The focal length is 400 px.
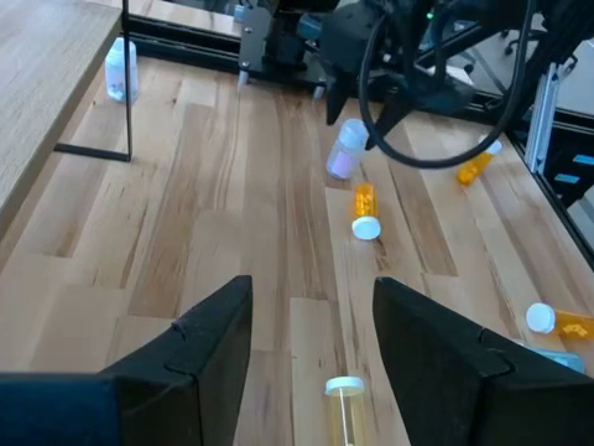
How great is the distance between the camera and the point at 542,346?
369mm

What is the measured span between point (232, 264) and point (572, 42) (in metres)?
0.532

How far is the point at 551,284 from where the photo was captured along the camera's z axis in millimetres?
429

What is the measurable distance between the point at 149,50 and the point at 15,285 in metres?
0.364

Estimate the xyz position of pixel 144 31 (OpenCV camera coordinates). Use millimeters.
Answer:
(-210, -263, 542)

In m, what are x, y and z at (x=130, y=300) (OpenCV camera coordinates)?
(-0.127, 0.059, 0.299)

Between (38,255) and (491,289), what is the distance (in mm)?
409

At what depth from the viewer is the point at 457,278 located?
1.313 feet

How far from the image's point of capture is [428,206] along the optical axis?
46.5 centimetres

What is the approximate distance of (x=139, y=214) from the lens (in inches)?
13.91

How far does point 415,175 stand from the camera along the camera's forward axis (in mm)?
498

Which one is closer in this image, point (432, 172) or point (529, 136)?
point (432, 172)

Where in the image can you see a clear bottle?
[345,403]

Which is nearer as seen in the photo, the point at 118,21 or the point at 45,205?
the point at 118,21

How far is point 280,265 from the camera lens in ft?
1.168

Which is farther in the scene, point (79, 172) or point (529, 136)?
point (529, 136)

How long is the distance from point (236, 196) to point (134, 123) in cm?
14.8

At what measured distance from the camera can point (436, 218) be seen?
453mm
